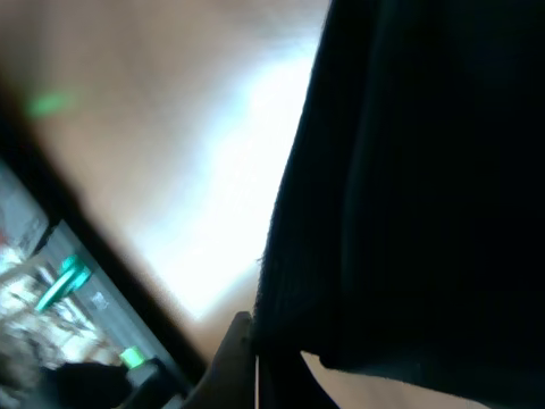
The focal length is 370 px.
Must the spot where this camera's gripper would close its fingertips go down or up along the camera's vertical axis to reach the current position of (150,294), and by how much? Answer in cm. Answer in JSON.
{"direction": "down", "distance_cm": 3.6}

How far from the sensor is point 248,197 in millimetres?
200

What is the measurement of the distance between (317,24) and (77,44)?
5.92 inches

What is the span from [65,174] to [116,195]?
0.054 metres

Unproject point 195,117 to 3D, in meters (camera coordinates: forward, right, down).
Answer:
(0.195, -0.041, -0.047)

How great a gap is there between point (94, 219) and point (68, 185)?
33mm

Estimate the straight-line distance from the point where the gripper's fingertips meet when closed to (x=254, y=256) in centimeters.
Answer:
12.1

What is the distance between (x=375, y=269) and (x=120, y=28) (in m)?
0.183

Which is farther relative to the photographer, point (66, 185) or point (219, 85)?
point (66, 185)

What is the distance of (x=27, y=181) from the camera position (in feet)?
0.896

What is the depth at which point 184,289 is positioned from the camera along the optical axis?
0.258 m

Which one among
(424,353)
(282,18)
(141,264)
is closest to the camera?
(282,18)

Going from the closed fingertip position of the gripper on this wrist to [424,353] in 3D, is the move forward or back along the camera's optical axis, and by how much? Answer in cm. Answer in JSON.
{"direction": "forward", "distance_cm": 8.4}

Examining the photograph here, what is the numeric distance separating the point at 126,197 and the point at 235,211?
0.290ft

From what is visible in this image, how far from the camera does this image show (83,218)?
0.282 metres

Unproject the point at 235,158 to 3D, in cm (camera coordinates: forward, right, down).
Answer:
(19.4, -2.0, -2.4)

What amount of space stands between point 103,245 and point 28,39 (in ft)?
0.500

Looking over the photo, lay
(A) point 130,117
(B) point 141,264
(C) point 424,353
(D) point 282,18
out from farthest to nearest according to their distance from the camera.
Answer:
(B) point 141,264
(A) point 130,117
(C) point 424,353
(D) point 282,18

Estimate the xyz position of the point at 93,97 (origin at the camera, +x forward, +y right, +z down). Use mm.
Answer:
(224, -112, -67)

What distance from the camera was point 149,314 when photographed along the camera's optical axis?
0.925ft

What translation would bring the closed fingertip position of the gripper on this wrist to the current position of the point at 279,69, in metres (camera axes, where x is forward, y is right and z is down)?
(0.070, 0.008, -0.094)

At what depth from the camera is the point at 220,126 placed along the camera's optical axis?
0.625 feet

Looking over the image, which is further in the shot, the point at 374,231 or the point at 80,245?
the point at 80,245

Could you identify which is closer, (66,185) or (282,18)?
(282,18)

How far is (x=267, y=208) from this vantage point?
198mm

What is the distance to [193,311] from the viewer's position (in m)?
0.264

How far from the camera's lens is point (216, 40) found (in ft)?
0.566
